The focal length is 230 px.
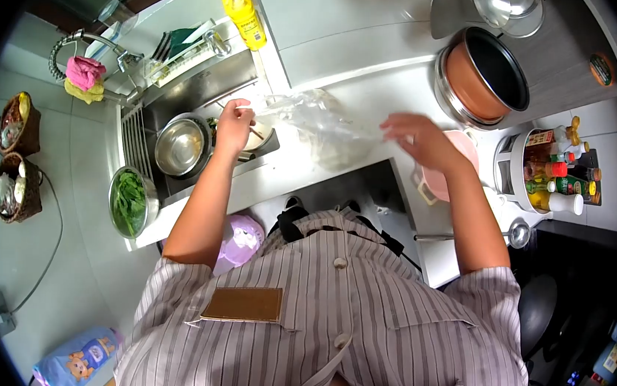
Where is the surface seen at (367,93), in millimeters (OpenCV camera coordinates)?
(149, -260, 538)

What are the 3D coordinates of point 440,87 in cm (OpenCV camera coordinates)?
(31.7, -26.0, 44.3)

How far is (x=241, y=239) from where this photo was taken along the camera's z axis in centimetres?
123.7

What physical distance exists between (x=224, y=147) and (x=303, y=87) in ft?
0.917

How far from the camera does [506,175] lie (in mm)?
470

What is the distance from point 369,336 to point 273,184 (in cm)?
47.6

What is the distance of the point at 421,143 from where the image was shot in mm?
305

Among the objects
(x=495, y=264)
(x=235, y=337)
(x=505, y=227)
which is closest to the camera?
(x=235, y=337)

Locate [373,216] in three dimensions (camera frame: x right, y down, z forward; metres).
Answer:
(0.377, 0.133, 1.281)

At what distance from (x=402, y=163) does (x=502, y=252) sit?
0.358 metres

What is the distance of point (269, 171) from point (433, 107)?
0.482 meters

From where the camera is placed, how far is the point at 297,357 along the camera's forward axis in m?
0.144

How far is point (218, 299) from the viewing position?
0.639ft

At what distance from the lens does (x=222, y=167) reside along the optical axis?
35.2 cm

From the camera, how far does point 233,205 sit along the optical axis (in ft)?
1.995

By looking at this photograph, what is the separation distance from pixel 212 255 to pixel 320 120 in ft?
0.953

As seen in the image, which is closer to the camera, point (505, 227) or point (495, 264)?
point (495, 264)

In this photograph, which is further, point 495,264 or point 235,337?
point 495,264

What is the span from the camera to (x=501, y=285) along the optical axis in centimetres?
22.4

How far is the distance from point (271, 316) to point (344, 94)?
0.526 meters

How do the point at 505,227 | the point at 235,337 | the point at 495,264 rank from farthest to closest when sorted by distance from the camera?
1. the point at 505,227
2. the point at 495,264
3. the point at 235,337

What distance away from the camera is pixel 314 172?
0.571m
